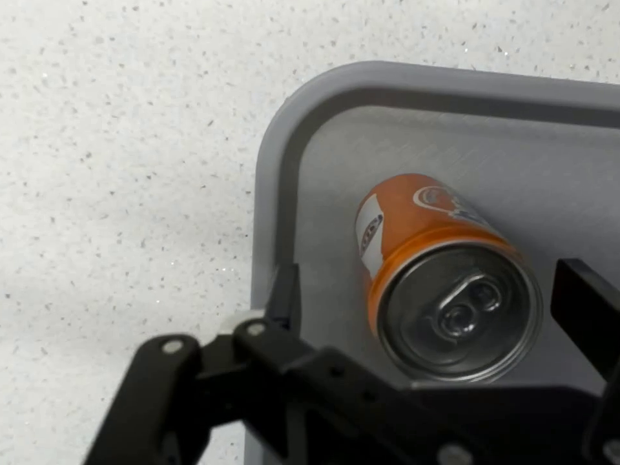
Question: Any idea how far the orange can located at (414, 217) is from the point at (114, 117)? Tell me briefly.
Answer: It comes to 162 millimetres.

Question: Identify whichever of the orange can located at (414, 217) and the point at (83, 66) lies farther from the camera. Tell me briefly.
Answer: It would be the point at (83, 66).

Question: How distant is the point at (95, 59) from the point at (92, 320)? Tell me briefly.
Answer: 141 millimetres or so.

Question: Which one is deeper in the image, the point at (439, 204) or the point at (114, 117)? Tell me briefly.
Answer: The point at (114, 117).

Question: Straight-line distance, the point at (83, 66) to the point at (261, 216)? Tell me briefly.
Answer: I'd say 111 millimetres.

